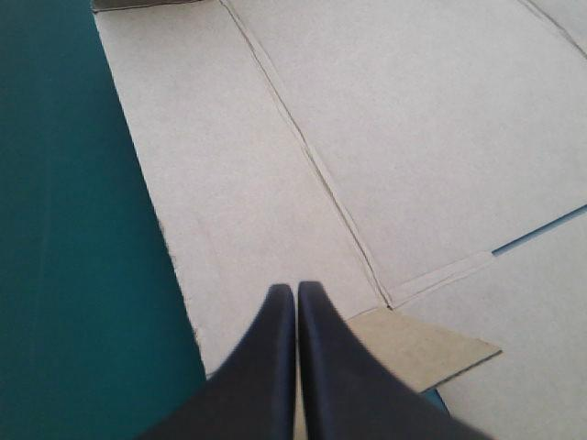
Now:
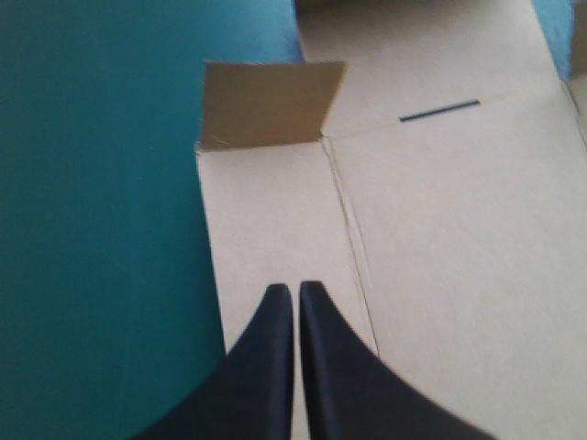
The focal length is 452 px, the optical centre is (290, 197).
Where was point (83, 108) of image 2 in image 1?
out of view
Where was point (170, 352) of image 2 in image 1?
[89, 205]
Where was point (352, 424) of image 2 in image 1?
on the gripper
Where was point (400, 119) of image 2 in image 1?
out of view
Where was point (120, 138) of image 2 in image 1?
[20, 36]
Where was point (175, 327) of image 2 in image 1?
[92, 180]
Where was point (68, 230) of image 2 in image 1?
out of view
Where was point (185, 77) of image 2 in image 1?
out of view
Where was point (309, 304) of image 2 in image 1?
on the gripper
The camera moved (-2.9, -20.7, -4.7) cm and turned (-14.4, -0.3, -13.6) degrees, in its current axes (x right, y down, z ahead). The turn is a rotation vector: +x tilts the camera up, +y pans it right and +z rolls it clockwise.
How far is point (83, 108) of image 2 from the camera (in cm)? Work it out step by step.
Same point in image 1: out of view, so can't triangulate
Depth by eye ≈ 36.3 cm
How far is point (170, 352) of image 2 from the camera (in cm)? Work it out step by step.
Same point in image 1: (89, 205)
Lens distortion: small
With the camera's turn undone = (89, 205) rotated by (14.4, 0.3, 13.6) degrees = (101, 41)
Parallax in y = 41 − 352 = -311 px
Pixels from centre = 41 − 197 = -156 px
Depth = (focal length × move down − pixels from centre × move ahead) ÷ parallax = (452 × (-20.7) − (-156) × (-4.7)) ÷ (-311) = (-9356.4 − 733.2) ÷ (-311) = -10089.6 ÷ (-311) = 32.4 cm
